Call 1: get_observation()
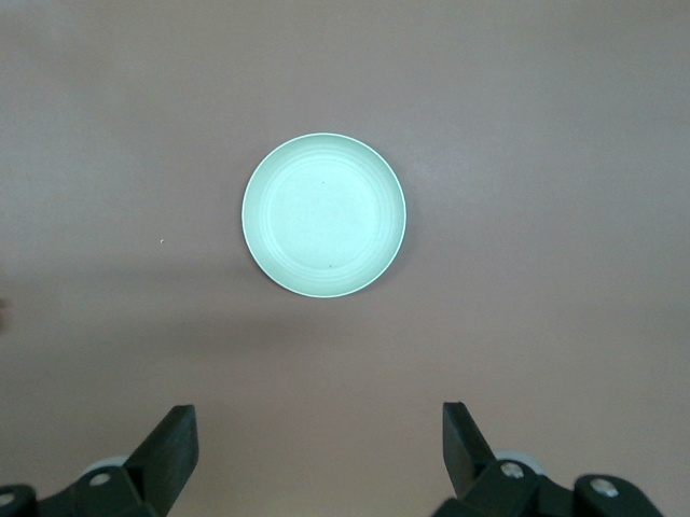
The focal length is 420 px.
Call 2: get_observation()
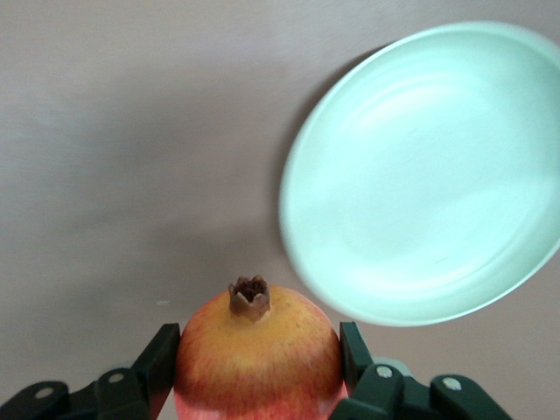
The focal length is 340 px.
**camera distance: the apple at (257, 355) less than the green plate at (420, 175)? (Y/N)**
Y

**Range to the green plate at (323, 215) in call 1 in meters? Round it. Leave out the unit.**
0.59

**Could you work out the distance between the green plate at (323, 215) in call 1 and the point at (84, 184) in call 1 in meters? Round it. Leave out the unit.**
0.34

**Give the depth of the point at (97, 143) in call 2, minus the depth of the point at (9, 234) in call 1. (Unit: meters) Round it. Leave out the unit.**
-0.35

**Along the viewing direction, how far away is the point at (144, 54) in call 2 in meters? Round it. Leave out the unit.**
0.21

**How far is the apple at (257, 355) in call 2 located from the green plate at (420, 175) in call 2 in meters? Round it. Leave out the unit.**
0.19

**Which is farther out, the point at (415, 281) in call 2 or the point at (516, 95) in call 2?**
point at (415, 281) in call 2

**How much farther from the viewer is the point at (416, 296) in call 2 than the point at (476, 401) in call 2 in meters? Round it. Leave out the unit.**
0.19

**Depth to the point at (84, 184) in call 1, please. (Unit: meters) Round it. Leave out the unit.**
0.58

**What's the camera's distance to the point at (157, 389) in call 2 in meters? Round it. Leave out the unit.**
0.12

